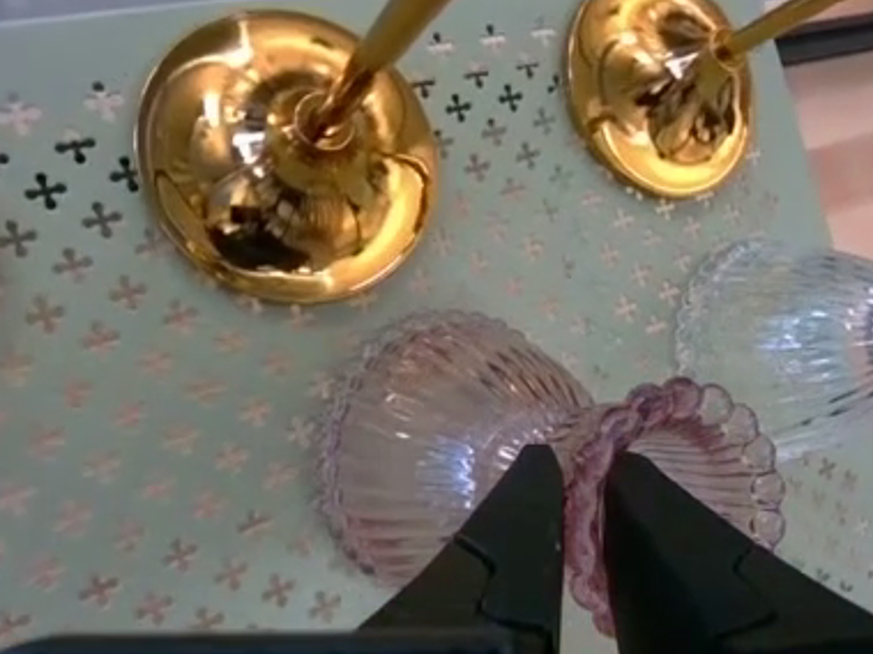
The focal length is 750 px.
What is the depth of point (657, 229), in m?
0.218
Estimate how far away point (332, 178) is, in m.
0.160
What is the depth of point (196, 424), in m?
0.158
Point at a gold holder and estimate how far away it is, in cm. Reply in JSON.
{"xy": [289, 160], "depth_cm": 15.6}
